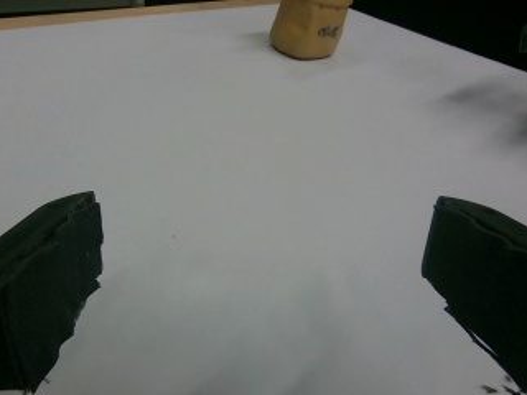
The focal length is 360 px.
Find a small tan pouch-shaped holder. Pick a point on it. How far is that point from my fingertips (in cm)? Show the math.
Where the fingertips would meet: at (259, 221), depth ≈ 11.4 cm
Small tan pouch-shaped holder: at (310, 20), depth ≈ 38.4 cm
Forward = object depth - fingertip depth = 38.4 - 11.4 = 27.0 cm
Right of the fingertips ≈ 7.8 cm
Down from the fingertips ≈ -19.9 cm
Distance = √(forward² + right² + down²) = √(27.0² + 7.8² + (-19.9)²) = 34.4 cm
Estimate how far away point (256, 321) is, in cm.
15.8
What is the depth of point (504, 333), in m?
0.069
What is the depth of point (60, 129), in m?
0.246
